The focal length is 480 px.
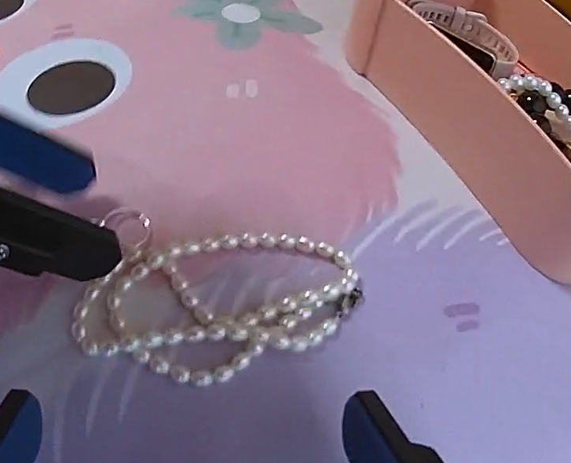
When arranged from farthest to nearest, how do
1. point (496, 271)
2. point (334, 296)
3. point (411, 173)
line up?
point (411, 173) > point (496, 271) > point (334, 296)

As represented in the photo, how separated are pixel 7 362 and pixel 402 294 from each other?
5.16 inches

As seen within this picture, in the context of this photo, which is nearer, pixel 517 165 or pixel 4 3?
pixel 517 165

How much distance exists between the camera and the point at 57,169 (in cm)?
14.4

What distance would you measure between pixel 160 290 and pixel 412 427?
90 mm

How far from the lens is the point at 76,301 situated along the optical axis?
140 mm

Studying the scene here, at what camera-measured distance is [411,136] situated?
8.20 inches

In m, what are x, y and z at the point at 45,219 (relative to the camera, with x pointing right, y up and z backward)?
(-0.059, 0.004, -0.109)

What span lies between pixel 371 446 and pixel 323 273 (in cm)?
7.1

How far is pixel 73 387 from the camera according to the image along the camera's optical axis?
125 millimetres

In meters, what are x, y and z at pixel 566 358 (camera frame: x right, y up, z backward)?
(0.112, -0.045, -0.159)

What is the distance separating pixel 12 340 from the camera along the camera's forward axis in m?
0.129

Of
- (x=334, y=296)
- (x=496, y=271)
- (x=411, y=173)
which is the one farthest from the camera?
(x=411, y=173)

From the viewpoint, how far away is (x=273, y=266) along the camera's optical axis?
0.522 feet

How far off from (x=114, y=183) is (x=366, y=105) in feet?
0.386

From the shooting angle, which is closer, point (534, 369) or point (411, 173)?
point (534, 369)

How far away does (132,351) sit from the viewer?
133 mm

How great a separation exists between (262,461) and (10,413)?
0.230 feet

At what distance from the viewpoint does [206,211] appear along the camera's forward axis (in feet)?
0.549

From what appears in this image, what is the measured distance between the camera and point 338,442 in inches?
5.12

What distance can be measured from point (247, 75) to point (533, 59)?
185 millimetres

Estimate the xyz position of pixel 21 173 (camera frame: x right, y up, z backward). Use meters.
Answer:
(-0.084, 0.020, -0.138)
